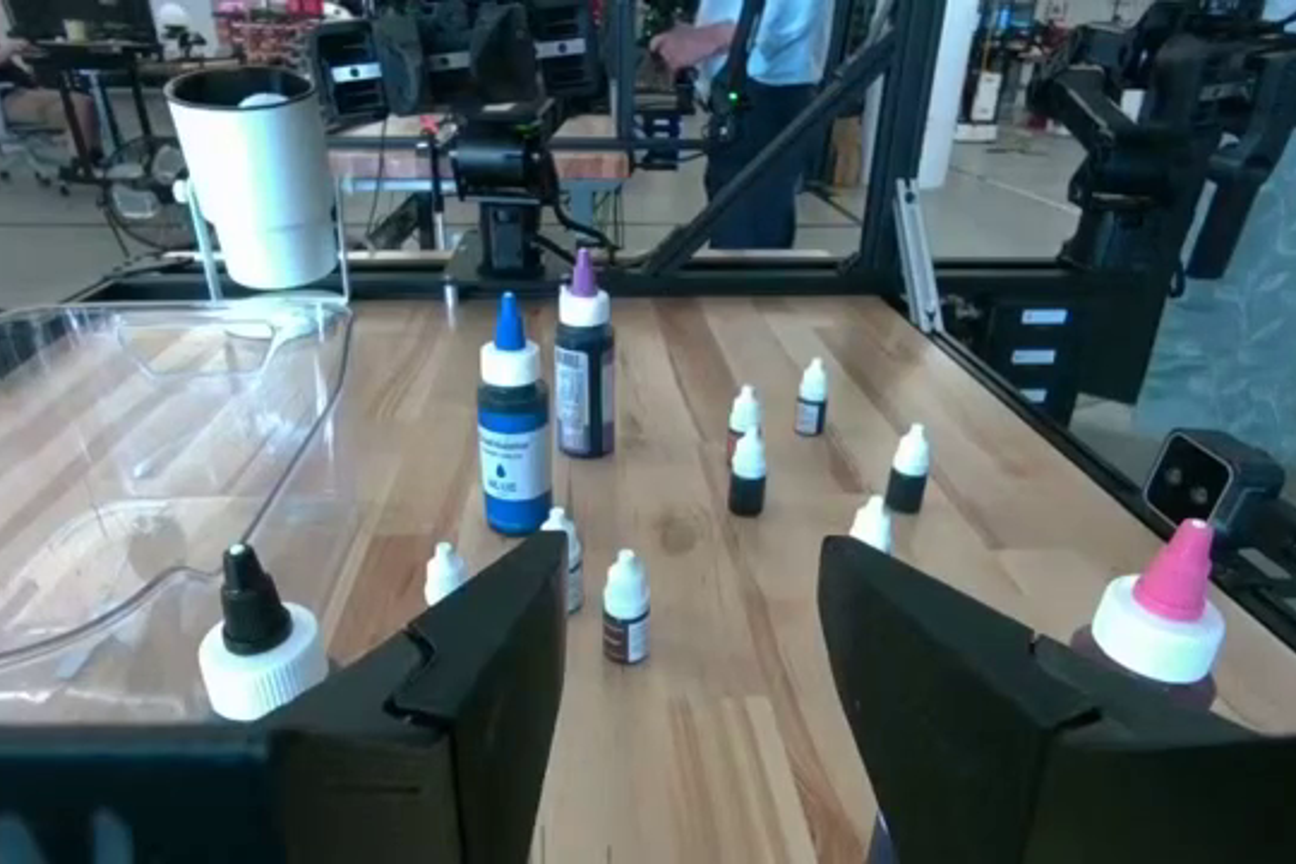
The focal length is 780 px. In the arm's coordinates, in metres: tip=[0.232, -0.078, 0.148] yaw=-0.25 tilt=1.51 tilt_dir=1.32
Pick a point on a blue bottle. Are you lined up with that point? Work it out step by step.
Blue bottle: at (512, 394)
Spot straight below the gripper: below the image
Gap right in the image ≈ -0.066 m
Gap up in the image ≈ 0.247 m
Image right, in the arm's axes = (cos(yaw), sin(yaw)) = (cos(-0.25), sin(-0.25)) = (0.969, -0.247)
Image up, in the arm's axes = (-sin(yaw), cos(yaw)) = (0.247, 0.969)
Move = gap right · image right + gap up · image up = -0.066 · (0.969, -0.247) + 0.247 · (0.247, 0.969) = (-0.003, 0.256) m
New position = tip + move = (0.232, -0.078) + (-0.003, 0.256) = (0.229, 0.178) m
Distance to move = √((-0.003)² + 0.256²) = 0.256 m
Lined up (within 0.02 m)? 0.256 ≥ 0.02, so no
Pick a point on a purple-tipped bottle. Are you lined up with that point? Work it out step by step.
Purple-tipped bottle: at (586, 337)
Spot straight below the gripper: below the image
Gap right in the image ≈ -0.038 m
Gap up in the image ≈ 0.329 m
Image right, in the arm's axes = (cos(yaw), sin(yaw)) = (cos(-0.25), sin(-0.25)) = (0.969, -0.247)
Image up, in the arm's axes = (-sin(yaw), cos(yaw)) = (0.247, 0.969)
Move = gap right · image right + gap up · image up = -0.038 · (0.969, -0.247) + 0.329 · (0.247, 0.969) = (0.044, 0.328) m
New position = tip + move = (0.232, -0.078) + (0.044, 0.328) = (0.276, 0.250) m
Distance to move = √(0.044² + 0.328²) = 0.331 m
Lined up (within 0.02 m)? 0.331 ≥ 0.02, so no
